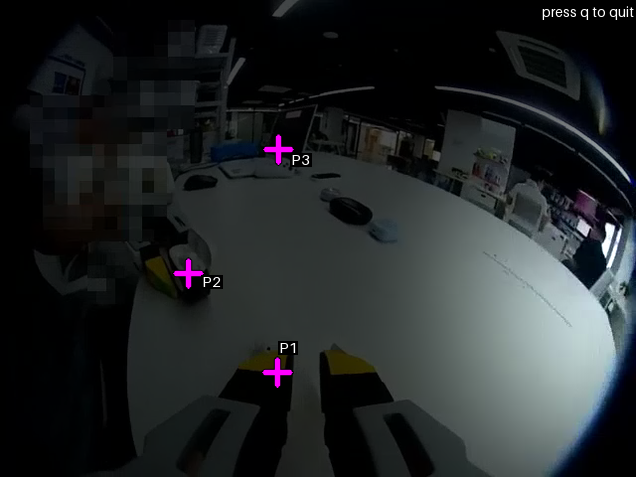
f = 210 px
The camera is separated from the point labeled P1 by 3.1 inches.
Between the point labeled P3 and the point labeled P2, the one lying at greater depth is the point labeled P3.
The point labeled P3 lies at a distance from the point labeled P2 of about 31.4 inches.
